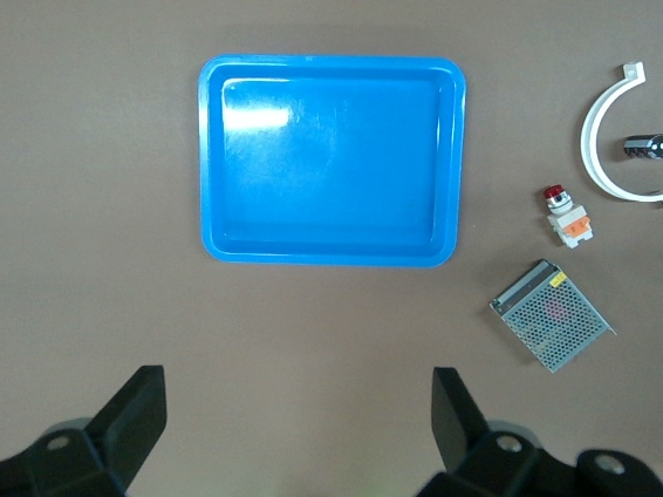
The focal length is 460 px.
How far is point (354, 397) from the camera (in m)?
0.660
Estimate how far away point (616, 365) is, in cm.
64.5
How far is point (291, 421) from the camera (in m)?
0.668
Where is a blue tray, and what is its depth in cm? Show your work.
Location: (332, 154)
Opposite edges: (200, 158), (460, 163)
Size in the image = √((460 − 200)² + (163 − 158)²) = 260 px
Actual size ≈ 33.3 cm
Distance = focal length × actual size ÷ size in the image = 460 × 33.3 ÷ 260 = 58.9 cm
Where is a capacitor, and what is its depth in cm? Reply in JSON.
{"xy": [655, 145], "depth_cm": 54.4}
